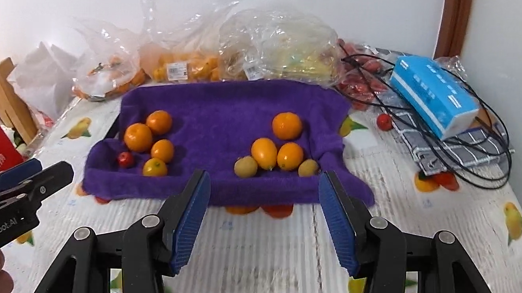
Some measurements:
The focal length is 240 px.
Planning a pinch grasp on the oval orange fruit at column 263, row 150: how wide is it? 1.2 inches
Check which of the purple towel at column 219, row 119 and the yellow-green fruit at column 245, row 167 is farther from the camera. the purple towel
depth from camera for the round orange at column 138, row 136 12.5 inches
